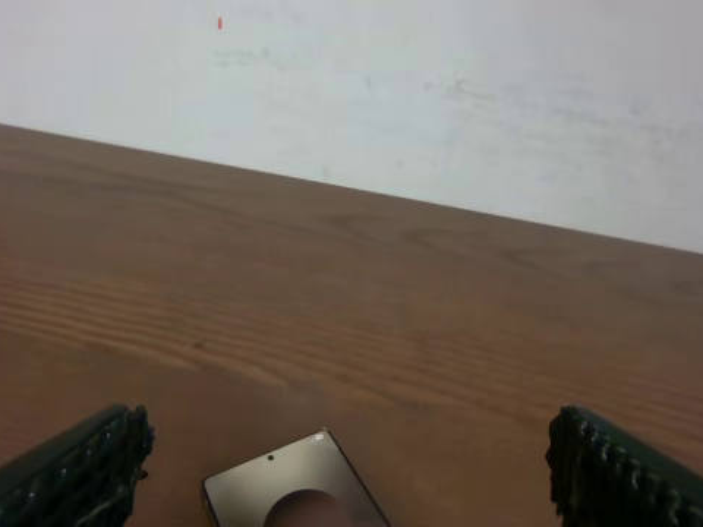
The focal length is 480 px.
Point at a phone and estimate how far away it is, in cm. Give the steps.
Pixel: (296, 488)
Edge pixels: (208, 477), (359, 477)
Size in pixels = 359 - 208 = 151 px
Actual size ≈ 7.9 cm
Distance from the camera = focal length · actual size / size in pixels = 480 · 7.9 / 151 = 25.1 cm
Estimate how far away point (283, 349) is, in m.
0.346
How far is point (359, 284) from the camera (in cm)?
43.3
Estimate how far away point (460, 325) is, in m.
0.406
